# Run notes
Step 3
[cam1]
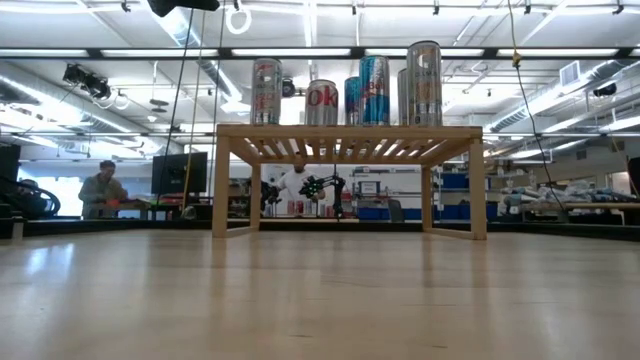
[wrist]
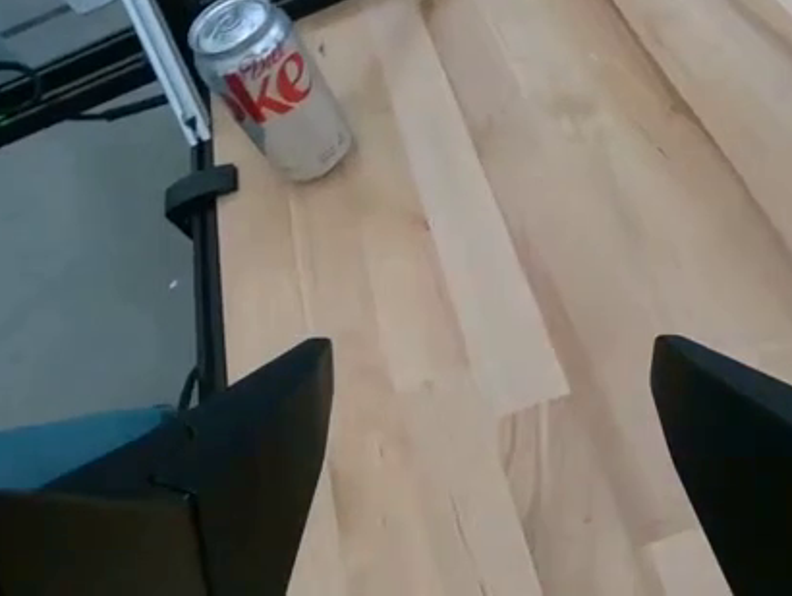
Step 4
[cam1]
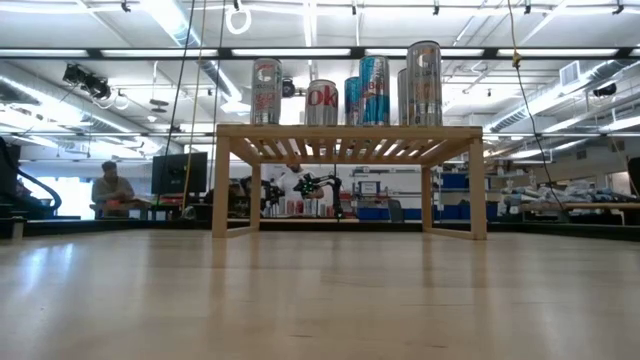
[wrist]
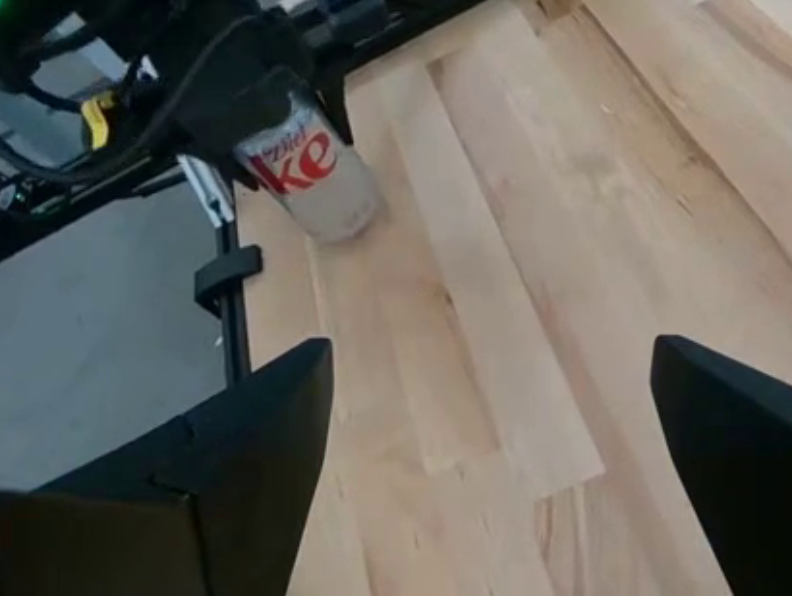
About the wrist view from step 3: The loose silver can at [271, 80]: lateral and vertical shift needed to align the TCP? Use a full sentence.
Depth aside, aligning with the loose silver can at [271, 80] needs a move of 11.4 centimeters left and 2.0 centimeters up.

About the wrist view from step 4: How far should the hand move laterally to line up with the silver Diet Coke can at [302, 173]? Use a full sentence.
The left-right offset of the silver Diet Coke can at [302, 173] with respect to the end effector is 9.9 centimeters left.

